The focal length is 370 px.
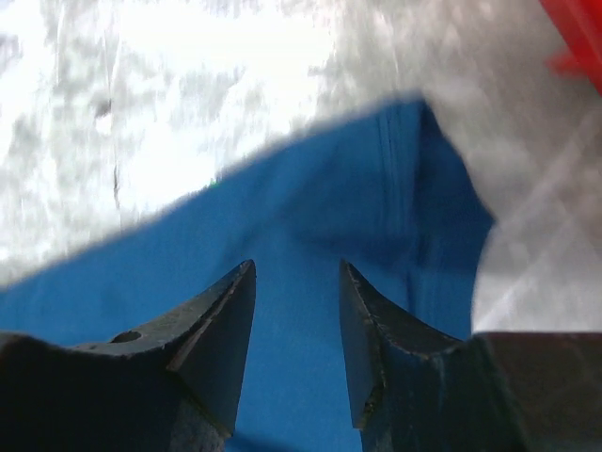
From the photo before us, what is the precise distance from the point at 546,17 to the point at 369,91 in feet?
0.216

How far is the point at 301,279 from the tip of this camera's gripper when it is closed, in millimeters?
37

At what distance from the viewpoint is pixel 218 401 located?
92mm

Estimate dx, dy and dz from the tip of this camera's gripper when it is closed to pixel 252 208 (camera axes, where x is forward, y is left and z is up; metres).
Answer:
(0.029, 0.022, 0.026)

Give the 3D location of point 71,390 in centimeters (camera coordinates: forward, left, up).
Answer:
(4.2, 2.7, -1.9)

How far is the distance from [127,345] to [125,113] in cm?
14.0

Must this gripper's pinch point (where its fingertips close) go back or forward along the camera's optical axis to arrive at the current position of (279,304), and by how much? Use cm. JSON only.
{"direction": "forward", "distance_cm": 4.3}

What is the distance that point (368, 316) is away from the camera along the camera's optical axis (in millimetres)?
88

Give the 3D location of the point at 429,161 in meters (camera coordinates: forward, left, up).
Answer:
(0.153, -0.050, 0.026)

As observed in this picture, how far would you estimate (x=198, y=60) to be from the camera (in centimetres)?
15.7

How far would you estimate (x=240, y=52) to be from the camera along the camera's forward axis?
6.00 inches

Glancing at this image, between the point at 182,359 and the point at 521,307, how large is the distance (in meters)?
0.165

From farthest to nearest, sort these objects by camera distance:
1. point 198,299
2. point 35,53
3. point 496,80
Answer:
point 35,53 → point 496,80 → point 198,299

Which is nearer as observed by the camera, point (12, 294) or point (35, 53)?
point (35, 53)

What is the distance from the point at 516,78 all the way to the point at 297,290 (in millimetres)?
132

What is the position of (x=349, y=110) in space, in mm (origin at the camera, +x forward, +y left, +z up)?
(154, -17, 47)

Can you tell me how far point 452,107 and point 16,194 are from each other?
0.228 metres

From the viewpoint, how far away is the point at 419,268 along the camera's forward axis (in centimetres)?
17.3

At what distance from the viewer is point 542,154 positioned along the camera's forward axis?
14.7 cm

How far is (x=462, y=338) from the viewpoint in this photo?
184 millimetres

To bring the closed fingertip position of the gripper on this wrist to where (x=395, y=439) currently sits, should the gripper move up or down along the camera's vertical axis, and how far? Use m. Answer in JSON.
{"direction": "down", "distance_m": 0.019}

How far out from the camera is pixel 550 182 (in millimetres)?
150

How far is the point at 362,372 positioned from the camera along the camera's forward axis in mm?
82

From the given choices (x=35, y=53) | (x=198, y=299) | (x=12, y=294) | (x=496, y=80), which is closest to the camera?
(x=198, y=299)

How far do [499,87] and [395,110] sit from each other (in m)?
0.040

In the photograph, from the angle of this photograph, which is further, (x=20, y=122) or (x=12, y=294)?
(x=12, y=294)

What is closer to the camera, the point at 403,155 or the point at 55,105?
the point at 403,155
